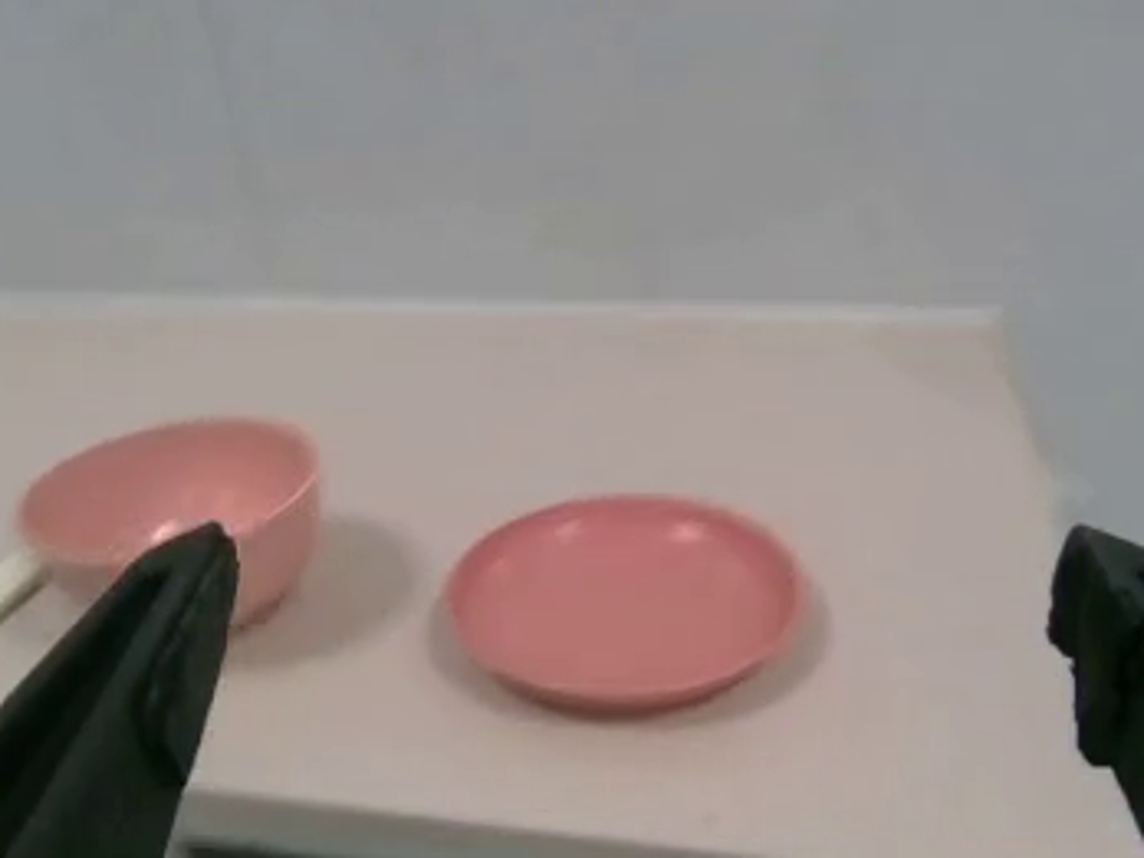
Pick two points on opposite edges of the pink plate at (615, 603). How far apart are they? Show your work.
Real size ≈ 16.6 cm
Endpoints: (448, 603), (800, 603)
Apparent size = 800 - 448 = 352 px
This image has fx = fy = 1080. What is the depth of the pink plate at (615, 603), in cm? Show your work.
Distance from the camera = focal length × real size / apparent size = 1080 × 16.6 / 352 = 50.9 cm
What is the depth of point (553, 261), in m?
0.892
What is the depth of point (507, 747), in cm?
45.1
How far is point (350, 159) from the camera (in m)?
0.880
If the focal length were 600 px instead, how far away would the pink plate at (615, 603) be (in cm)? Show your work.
Distance from the camera = focal length × real size / apparent size = 600 × 16.6 / 352 = 28.3 cm
